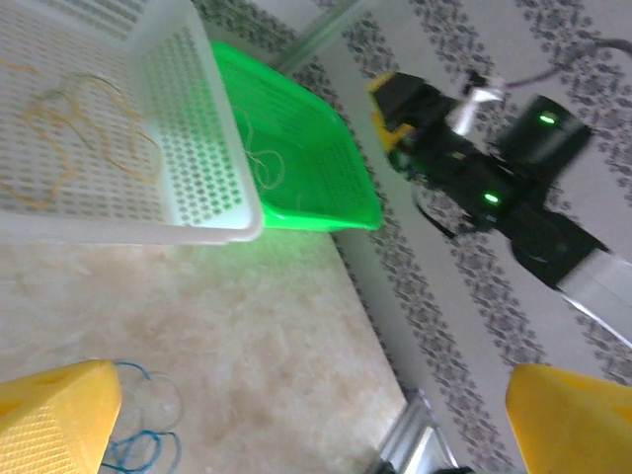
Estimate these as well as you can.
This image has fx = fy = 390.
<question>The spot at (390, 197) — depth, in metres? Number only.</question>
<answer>0.759</answer>
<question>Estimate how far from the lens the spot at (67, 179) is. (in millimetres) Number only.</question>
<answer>365</answer>
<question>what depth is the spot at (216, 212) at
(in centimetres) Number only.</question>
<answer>42.6</answer>
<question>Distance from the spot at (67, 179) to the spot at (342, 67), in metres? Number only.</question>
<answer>0.585</answer>
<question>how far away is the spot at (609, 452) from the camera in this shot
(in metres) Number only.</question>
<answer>0.064</answer>
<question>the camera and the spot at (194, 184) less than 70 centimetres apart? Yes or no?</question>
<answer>yes</answer>
